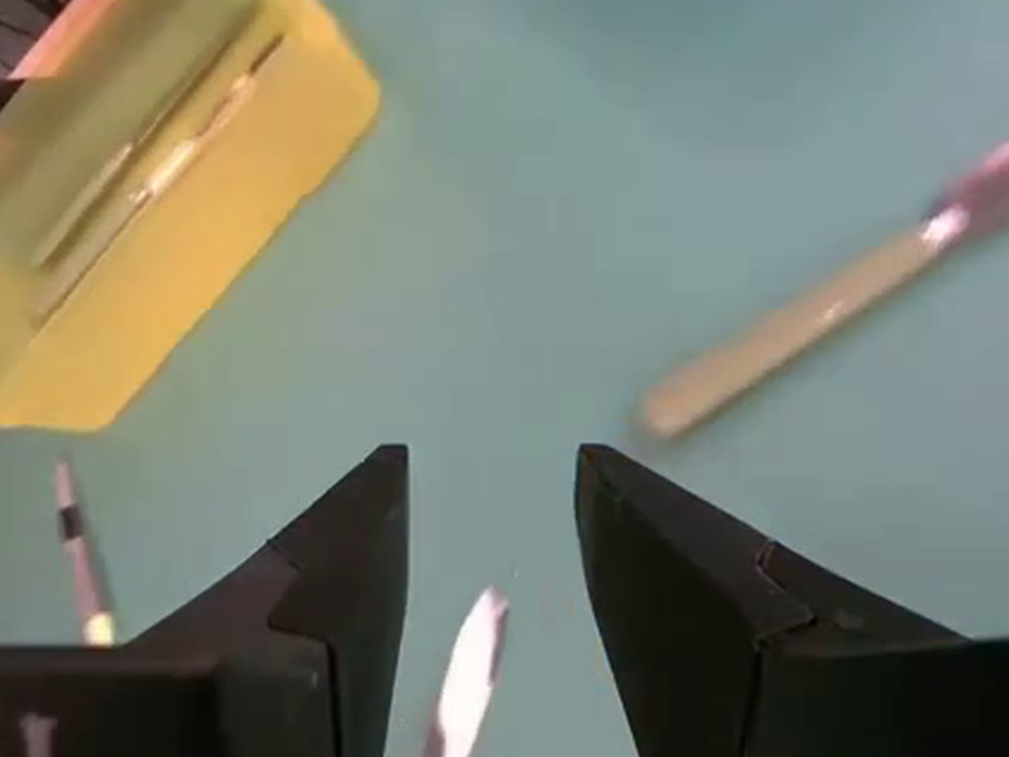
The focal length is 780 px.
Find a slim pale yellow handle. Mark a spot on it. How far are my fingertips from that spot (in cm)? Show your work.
Where the fingertips would meet: pixel (509, 486), depth ≈ 10.9 cm
Slim pale yellow handle: pixel (732, 367), depth ≈ 23.9 cm
Ahead = object depth - fingertip depth = 23.9 - 10.9 = 13.0 cm
Right of the fingertips ≈ 8.1 cm
Down from the fingertips ≈ -1.4 cm
Distance = √(ahead² + right² + down²) = √(13.0² + 8.1² + (-1.4)²) = 15.4 cm
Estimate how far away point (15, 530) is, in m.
0.422
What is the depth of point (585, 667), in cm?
23.8
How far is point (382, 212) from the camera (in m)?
0.352
